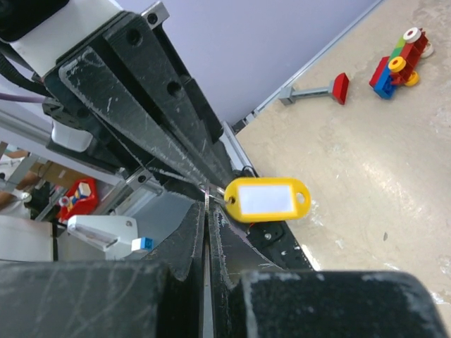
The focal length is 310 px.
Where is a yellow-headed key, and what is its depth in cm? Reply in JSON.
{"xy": [263, 198], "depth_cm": 15.5}
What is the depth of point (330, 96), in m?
0.706
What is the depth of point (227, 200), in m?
0.157
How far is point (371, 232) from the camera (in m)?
0.548
